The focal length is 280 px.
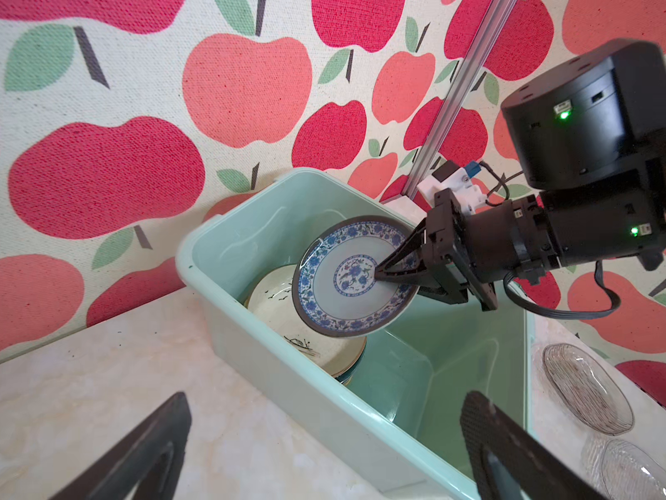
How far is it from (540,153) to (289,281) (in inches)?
13.83

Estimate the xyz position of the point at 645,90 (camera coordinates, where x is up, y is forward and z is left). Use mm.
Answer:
(70, 133, -146)

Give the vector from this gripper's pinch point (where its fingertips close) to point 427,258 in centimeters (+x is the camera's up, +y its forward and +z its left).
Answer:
(4.3, 12.7, -7.7)

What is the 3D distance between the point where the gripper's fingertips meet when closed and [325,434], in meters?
0.279

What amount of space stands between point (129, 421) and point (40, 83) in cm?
33.5

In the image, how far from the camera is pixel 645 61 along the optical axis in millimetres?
128

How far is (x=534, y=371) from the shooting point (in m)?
0.529

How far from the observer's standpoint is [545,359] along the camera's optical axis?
54.9 centimetres

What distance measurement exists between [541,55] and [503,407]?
63.6 centimetres

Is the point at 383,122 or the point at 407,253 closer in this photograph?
the point at 407,253

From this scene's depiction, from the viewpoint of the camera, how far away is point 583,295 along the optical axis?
2.124 feet

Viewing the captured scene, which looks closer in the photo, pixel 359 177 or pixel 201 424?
pixel 201 424

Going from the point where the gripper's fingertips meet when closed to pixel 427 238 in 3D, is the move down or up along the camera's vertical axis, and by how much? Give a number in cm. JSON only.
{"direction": "up", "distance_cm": 5.9}

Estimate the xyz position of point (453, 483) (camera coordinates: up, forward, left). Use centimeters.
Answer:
(-15.3, 20.1, -8.5)

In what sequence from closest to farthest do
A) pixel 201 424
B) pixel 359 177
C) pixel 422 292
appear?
1. pixel 422 292
2. pixel 201 424
3. pixel 359 177

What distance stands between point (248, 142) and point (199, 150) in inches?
2.86

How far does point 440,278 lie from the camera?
8.97 inches

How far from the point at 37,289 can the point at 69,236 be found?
0.075 metres

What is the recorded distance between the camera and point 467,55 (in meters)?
0.635

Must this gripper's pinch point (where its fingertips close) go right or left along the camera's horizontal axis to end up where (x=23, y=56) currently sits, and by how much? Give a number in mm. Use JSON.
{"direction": "left", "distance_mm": 244}

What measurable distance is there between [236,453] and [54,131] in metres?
0.369

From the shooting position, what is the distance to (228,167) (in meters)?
0.406

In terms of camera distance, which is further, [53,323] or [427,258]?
[53,323]

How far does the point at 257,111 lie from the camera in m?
0.385

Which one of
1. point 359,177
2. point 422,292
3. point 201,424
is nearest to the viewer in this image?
point 422,292

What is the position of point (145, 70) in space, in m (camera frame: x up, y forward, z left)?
(0.169, 0.273, 0.189)

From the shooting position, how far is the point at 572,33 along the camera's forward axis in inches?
20.70
